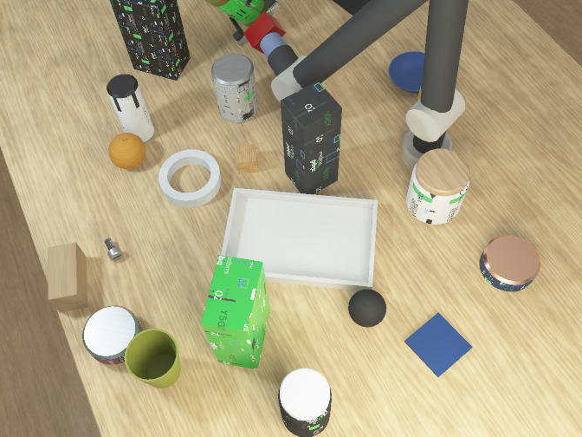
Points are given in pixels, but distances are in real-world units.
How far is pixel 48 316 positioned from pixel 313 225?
94.7 cm

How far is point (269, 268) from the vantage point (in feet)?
3.303

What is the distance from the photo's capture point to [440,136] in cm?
102.9

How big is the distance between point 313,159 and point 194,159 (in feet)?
0.778

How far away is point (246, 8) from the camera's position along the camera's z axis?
1.142m

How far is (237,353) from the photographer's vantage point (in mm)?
873

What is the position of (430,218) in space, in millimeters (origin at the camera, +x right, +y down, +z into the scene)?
(224, -1, 1019)

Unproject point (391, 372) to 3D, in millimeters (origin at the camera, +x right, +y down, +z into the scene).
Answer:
(147, 225, 921)

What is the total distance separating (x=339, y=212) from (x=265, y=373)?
0.968 ft

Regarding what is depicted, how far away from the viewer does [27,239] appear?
1.767 meters

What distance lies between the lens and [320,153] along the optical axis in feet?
3.223

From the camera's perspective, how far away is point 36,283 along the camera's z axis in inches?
66.86

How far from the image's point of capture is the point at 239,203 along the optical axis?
1.069 meters

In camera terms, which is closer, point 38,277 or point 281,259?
point 281,259

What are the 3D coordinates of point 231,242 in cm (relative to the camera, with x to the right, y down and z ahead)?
(-9.8, 3.9, 103.2)

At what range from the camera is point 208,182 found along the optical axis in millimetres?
1067

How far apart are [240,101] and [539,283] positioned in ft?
1.900

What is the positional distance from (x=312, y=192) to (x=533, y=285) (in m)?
0.381

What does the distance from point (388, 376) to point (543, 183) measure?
43.5 centimetres
